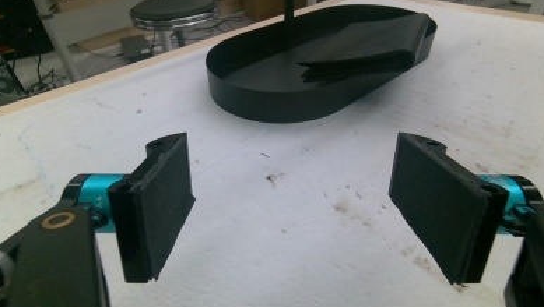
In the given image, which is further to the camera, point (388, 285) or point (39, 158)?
point (39, 158)

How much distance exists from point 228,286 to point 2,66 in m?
1.573

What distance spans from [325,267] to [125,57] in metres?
2.157

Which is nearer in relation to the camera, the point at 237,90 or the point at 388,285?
the point at 388,285

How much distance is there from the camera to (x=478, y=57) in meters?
0.349

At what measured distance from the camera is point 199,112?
0.915 feet

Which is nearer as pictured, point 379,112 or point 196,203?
point 196,203

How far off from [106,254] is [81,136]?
13.6 centimetres

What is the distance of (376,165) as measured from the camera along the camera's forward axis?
0.710 feet

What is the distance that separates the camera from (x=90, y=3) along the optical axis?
5.480 feet

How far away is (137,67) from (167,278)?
33.6 centimetres

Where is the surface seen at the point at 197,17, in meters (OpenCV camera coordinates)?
(-0.251, -0.462, 1.013)

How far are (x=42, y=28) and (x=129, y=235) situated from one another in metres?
2.666

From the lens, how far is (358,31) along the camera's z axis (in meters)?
0.345

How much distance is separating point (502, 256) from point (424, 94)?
0.565 ft

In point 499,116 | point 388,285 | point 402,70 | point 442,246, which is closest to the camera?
point 442,246

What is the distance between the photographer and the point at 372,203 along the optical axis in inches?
7.51

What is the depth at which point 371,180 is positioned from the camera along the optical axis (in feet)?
0.674

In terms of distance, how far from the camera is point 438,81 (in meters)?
0.309

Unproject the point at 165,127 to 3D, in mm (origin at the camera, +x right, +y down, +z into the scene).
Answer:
(-93, -23, 263)

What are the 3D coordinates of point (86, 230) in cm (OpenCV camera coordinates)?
(-3.6, 1.5, 5.8)

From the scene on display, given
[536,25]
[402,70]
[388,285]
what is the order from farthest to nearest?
1. [536,25]
2. [402,70]
3. [388,285]

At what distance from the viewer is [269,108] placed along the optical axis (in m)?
0.250
